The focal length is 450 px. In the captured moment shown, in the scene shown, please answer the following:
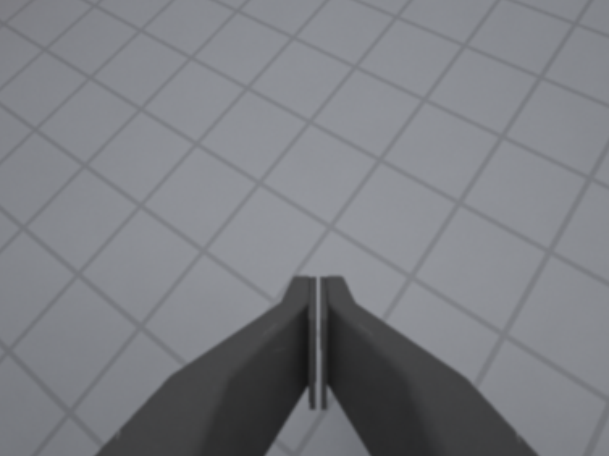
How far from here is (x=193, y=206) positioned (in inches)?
7.98

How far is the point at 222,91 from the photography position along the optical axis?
22.6cm

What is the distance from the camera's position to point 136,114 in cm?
22.6

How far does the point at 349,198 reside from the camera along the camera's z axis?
19.6cm

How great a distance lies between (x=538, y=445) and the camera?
0.153 meters

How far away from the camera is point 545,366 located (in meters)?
0.162

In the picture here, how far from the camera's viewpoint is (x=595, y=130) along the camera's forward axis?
19.5 centimetres

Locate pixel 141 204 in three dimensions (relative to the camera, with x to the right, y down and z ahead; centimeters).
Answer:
(-7.4, -1.1, 20.6)

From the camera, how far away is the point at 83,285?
0.635 ft

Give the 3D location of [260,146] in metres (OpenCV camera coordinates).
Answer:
(-0.021, -0.039, 0.211)

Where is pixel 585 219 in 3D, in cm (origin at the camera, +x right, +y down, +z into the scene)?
(11.3, -0.4, 18.1)

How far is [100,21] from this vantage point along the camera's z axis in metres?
0.255
